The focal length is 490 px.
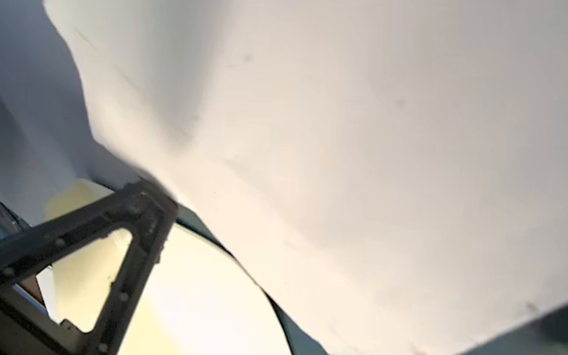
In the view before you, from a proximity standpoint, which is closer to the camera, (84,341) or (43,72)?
(84,341)

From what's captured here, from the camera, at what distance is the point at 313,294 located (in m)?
0.150

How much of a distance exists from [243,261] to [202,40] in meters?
0.084

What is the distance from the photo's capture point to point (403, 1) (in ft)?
0.233

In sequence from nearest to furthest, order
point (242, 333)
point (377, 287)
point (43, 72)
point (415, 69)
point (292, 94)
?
point (415, 69), point (292, 94), point (377, 287), point (43, 72), point (242, 333)

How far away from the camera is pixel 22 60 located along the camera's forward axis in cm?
19.8

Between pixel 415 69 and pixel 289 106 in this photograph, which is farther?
pixel 289 106

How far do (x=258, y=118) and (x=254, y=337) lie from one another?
0.125m

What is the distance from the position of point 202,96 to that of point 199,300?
131 mm

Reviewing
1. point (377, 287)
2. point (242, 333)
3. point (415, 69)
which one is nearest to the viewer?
point (415, 69)

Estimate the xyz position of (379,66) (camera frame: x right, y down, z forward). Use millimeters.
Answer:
(16, -17, 80)

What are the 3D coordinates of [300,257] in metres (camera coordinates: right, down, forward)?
(0.005, 0.021, 0.141)

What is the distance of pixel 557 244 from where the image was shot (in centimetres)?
8.1

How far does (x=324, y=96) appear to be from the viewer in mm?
92

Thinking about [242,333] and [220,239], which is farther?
[242,333]

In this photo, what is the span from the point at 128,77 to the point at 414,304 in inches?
3.82

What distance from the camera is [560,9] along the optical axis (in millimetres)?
60

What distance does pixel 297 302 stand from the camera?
6.35 inches

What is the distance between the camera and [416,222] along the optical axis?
0.100 metres

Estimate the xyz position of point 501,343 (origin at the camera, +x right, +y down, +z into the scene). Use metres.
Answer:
(0.047, 0.033, 0.107)

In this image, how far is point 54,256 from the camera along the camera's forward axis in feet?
0.511
